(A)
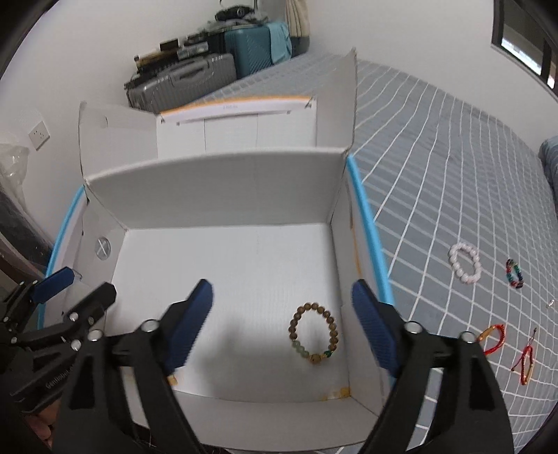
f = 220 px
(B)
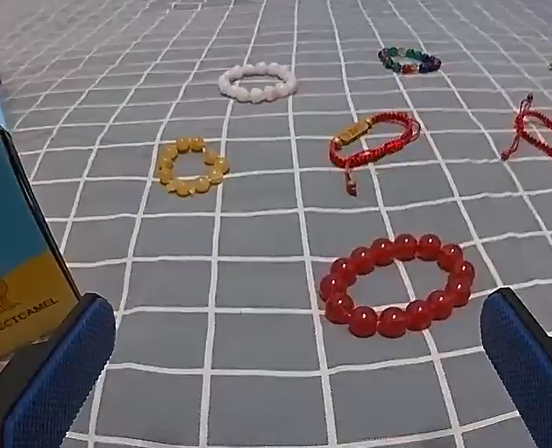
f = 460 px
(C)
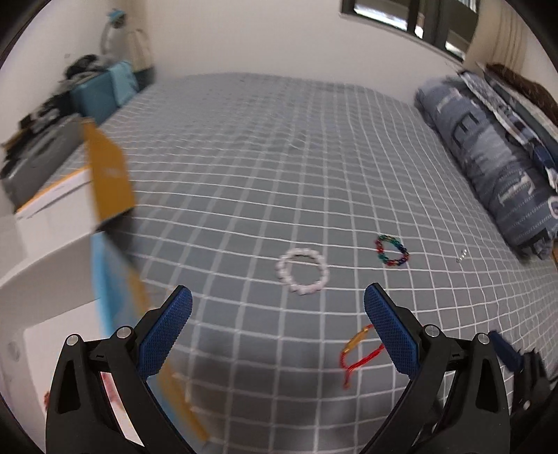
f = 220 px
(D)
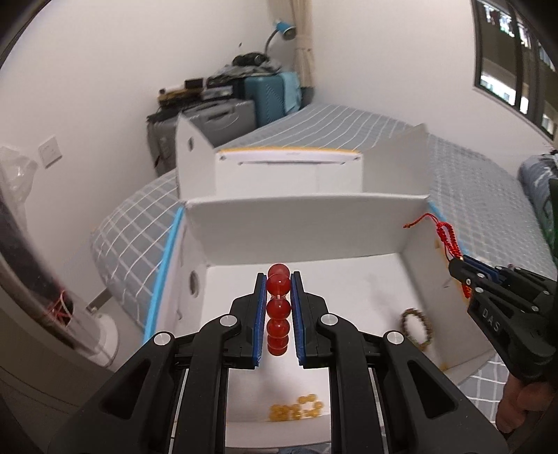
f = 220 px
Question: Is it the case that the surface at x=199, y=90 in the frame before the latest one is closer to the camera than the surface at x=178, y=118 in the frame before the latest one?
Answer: no

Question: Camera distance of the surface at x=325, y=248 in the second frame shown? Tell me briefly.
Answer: Estimated at 25.0 centimetres.

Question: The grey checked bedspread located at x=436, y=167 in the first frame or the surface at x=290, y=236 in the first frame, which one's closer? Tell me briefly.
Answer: The surface at x=290, y=236 in the first frame is closer to the camera.

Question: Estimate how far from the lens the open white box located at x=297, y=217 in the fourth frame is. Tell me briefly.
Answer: I'd estimate 26.2 centimetres.

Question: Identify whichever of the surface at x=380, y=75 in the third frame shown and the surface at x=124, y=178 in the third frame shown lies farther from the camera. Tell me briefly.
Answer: The surface at x=380, y=75 in the third frame shown is deeper.

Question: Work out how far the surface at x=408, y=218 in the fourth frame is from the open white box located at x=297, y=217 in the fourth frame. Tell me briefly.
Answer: Somewhere around 17.1 centimetres.

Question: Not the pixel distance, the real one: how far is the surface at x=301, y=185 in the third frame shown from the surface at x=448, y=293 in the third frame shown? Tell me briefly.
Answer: I'd say 35.2 centimetres.

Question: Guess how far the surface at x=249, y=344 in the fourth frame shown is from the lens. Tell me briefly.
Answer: Maybe 6.5 centimetres.

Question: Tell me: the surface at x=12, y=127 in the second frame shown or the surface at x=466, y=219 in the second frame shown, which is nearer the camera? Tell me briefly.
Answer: The closer one is the surface at x=466, y=219 in the second frame shown.

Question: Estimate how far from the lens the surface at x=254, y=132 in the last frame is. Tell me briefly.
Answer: I'd say 82.5 centimetres.

